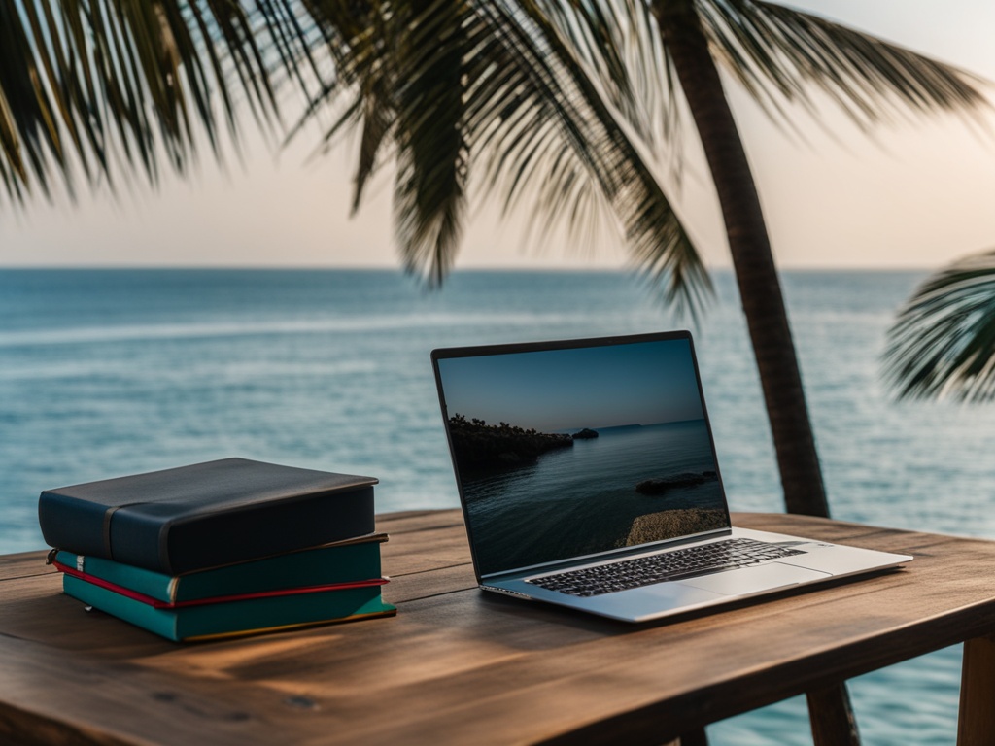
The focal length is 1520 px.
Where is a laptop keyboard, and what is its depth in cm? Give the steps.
Pixel: (663, 567)
Opposite edges: (526, 581), (802, 551)
Size in the image = √((802 - 526)² + (581 - 551)²) = 278 px
True size ≈ 24.1 cm
Depth = focal length × true size / size in the image = 1520 × 24.1 / 278 = 131.8 cm
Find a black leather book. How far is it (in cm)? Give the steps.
Pixel: (205, 515)
Opposite edges: (41, 525), (372, 503)
Size in the image = √((372 - 41)² + (525 - 503)²) = 332 px
True size ≈ 26.1 cm
Depth = focal length × true size / size in the image = 1520 × 26.1 / 332 = 119.5 cm
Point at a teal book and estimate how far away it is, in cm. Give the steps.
Pixel: (236, 611)
Opposite edges: (63, 590), (394, 611)
Size in the image = √((394 - 63)² + (611 - 590)²) = 332 px
True size ≈ 25.9 cm
Depth = focal length × true size / size in the image = 1520 × 25.9 / 332 = 118.6 cm
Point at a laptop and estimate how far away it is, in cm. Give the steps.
Pixel: (607, 483)
Opposite edges: (436, 379), (894, 566)
Size in the image = √((894 - 436)² + (566 - 379)²) = 495 px
True size ≈ 44.7 cm
Depth = focal length × true size / size in the image = 1520 × 44.7 / 495 = 137.3 cm
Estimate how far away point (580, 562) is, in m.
1.340
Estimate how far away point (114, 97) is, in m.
1.120
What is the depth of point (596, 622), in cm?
118.6
